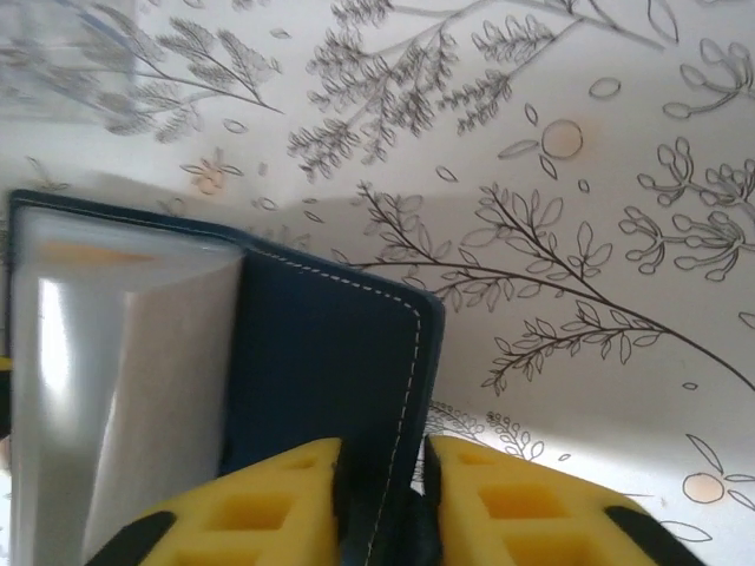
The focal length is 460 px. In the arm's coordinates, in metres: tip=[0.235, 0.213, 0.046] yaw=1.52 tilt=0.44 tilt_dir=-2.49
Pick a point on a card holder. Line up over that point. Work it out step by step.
Card holder: pixel (336, 348)
Spot straight below the gripper: (398, 438)
Error right in the picture ≈ -0.016 m
Error up in the picture ≈ 0.018 m
Picture right, in the arm's axes = (cos(yaw), sin(yaw)) = (cos(1.52), sin(1.52)) = (0.051, 0.999)
Picture up, in the arm's axes = (-sin(yaw), cos(yaw)) = (-0.999, 0.051)
Move = error right · picture right + error up · picture up = -0.016 · (0.051, 0.999) + 0.018 · (-0.999, 0.051) = (-0.019, -0.015) m
Target = tip + move = (0.235, 0.213) + (-0.019, -0.015) = (0.216, 0.198) m
Distance to move = √((-0.019)² + (-0.015)²) = 0.024 m
Lined up before the move (within 0.02 m)? 0.024 ≥ 0.02, so no
